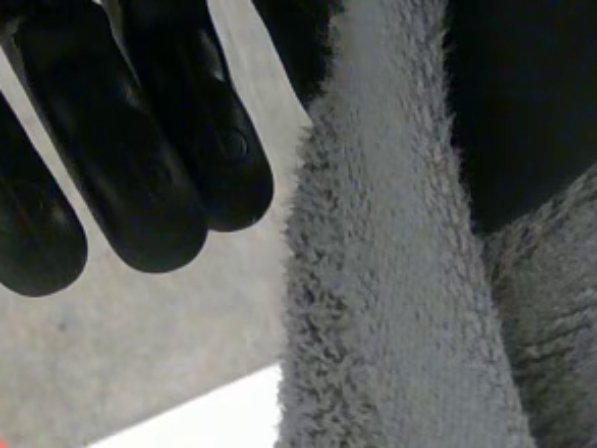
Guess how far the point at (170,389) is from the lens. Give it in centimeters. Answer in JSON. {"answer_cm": 66}
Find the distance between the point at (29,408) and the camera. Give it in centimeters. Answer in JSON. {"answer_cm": 63}
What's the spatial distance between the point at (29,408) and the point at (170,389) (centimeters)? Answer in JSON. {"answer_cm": 12}
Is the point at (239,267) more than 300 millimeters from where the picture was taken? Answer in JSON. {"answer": true}
